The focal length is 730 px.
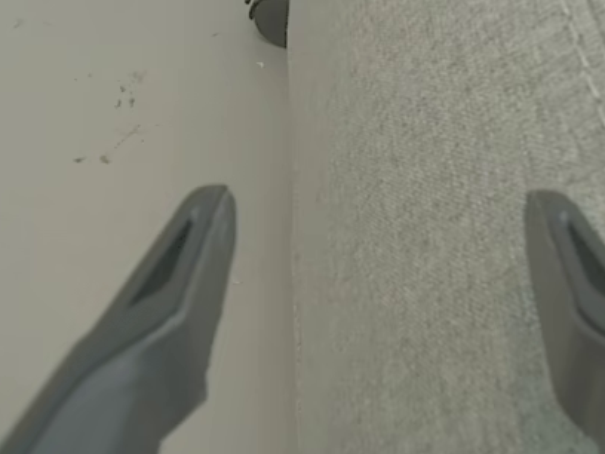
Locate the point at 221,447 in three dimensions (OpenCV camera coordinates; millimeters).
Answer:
(-42, 116, 403)

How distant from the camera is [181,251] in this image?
95mm

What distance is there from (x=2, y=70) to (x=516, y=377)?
50.4 cm

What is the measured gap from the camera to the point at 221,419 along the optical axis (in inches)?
16.16

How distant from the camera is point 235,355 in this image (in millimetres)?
428

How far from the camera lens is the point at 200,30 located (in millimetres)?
561

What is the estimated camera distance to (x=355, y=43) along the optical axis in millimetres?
190

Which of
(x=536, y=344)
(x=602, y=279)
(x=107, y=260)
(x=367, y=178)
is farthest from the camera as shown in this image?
(x=107, y=260)

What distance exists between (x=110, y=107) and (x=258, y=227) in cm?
14.4

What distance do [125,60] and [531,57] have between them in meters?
0.46

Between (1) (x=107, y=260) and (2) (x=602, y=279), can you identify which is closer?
(2) (x=602, y=279)

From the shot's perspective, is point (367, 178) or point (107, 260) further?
point (107, 260)

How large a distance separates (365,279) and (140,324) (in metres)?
0.09

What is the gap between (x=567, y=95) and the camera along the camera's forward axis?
122 mm

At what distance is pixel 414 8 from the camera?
16.3 centimetres

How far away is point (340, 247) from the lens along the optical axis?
181mm

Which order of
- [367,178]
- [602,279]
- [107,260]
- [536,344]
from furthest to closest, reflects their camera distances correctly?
[107,260] → [367,178] → [536,344] → [602,279]

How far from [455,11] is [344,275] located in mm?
67

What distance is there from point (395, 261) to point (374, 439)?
3.5 centimetres

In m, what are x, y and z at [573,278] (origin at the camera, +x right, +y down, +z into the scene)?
(0.033, 0.006, 0.087)

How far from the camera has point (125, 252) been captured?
0.46m

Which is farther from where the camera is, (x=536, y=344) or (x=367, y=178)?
(x=367, y=178)

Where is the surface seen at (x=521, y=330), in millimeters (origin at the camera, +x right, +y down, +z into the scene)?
(35, 16, 115)
